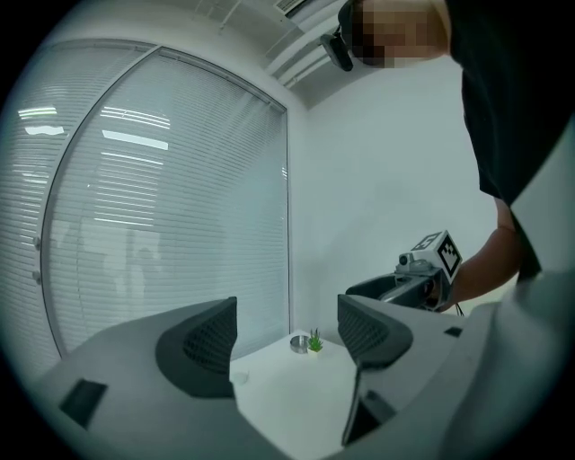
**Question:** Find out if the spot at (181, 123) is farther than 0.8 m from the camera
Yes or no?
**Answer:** No

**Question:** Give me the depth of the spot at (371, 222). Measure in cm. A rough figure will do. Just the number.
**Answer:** 72

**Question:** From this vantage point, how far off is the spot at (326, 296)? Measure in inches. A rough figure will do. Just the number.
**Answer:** 33

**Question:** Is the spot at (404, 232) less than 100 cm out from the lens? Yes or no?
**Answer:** Yes

